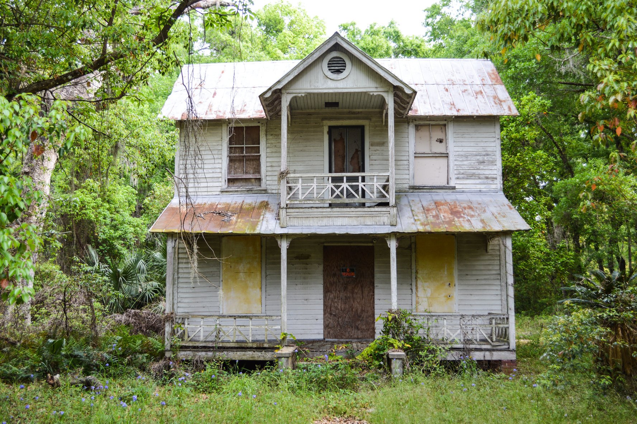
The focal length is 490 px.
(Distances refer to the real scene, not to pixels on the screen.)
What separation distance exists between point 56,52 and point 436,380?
856cm

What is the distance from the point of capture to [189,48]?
8.32 metres

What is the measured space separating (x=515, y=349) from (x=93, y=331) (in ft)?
34.1

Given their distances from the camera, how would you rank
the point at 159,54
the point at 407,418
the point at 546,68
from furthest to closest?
the point at 546,68 → the point at 159,54 → the point at 407,418

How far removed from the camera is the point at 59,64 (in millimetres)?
8289

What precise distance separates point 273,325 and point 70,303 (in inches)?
202

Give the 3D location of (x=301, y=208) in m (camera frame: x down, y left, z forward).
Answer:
(-0.07, 0.38, 10.98)

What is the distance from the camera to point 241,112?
12.5m

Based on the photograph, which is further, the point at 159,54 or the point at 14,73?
the point at 159,54

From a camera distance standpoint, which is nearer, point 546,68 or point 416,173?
point 416,173

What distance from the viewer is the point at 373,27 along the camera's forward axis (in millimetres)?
29672

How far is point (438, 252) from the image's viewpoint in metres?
12.3

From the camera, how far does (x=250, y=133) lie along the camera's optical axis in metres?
12.8

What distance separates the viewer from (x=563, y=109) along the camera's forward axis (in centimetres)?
1972

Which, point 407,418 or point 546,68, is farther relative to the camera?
point 546,68

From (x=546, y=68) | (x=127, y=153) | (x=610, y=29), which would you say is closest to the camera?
(x=610, y=29)

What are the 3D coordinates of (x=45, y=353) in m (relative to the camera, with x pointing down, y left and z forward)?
(2.71, 5.24, 9.32)

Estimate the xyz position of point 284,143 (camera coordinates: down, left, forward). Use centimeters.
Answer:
(-152, 75, 1087)

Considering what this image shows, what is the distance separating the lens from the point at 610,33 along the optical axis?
10.6m

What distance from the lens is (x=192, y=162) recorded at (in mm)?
12062

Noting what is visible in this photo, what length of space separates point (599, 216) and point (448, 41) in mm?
13068

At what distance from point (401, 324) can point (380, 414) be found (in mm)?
3099

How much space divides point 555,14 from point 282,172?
6021 millimetres
